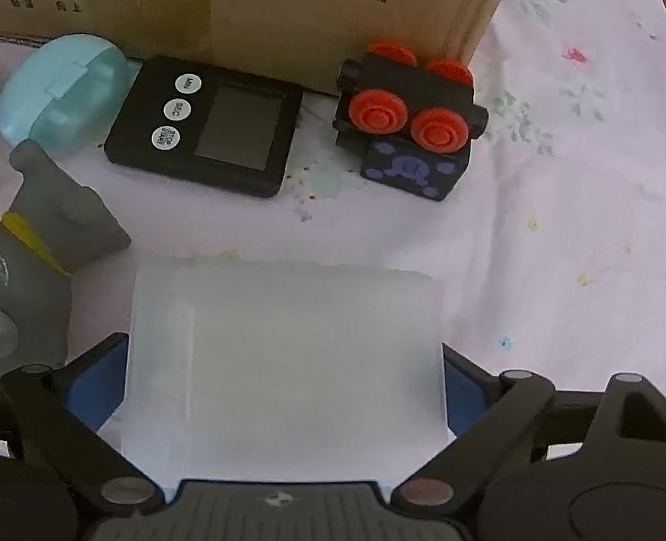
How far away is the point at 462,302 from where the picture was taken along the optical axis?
18.2 cm

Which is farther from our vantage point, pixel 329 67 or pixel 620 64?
pixel 620 64

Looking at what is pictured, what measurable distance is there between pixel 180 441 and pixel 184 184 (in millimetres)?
102

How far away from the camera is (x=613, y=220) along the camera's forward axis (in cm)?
21.0

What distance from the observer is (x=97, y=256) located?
0.501 ft

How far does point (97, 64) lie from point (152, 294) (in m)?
0.110

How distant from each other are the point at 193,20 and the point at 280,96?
46 mm

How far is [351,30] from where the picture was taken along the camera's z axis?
0.532 ft

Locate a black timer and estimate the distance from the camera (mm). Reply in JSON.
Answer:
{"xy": [207, 130], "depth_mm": 179}

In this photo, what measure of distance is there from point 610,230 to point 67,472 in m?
0.226

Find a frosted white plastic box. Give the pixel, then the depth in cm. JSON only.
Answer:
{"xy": [288, 359], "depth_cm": 11.6}

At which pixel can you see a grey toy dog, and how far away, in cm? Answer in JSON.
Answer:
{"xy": [17, 276], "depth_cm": 12.0}

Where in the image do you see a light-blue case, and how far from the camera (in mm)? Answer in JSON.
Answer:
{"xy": [61, 99], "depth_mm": 159}

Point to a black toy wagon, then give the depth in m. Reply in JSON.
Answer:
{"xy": [408, 123], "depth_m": 0.161}

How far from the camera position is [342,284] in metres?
0.125

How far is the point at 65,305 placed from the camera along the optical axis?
135mm

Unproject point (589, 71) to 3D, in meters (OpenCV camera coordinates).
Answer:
(0.149, -0.108, 0.246)

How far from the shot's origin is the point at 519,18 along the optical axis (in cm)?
24.9

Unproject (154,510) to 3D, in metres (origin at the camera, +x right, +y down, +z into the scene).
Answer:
(-0.021, 0.030, 0.054)

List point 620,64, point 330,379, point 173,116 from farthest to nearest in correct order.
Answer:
point 620,64
point 173,116
point 330,379

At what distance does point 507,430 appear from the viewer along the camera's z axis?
75 millimetres

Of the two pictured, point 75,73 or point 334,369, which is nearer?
point 334,369
